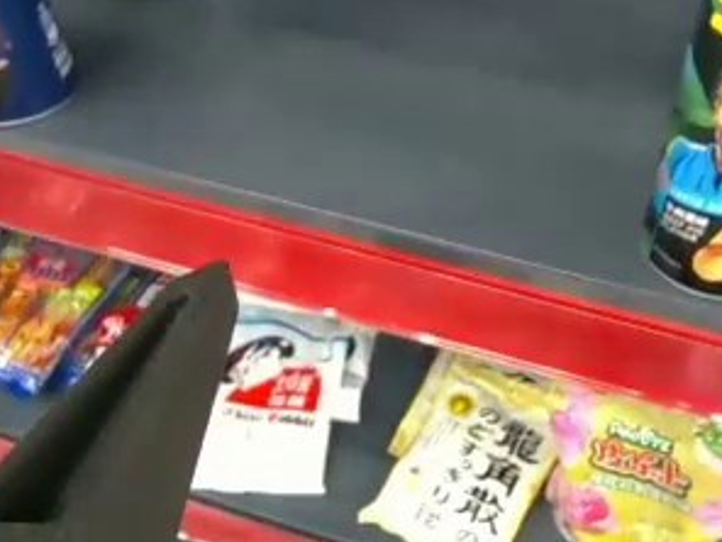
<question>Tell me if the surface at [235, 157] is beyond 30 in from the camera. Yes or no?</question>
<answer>no</answer>
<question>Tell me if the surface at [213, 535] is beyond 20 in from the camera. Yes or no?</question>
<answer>yes</answer>
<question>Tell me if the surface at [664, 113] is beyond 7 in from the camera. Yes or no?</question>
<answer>yes</answer>
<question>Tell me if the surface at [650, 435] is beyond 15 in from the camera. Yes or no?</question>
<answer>yes</answer>
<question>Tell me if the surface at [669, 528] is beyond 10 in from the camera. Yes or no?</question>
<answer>yes</answer>
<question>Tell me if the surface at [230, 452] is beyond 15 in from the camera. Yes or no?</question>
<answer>yes</answer>
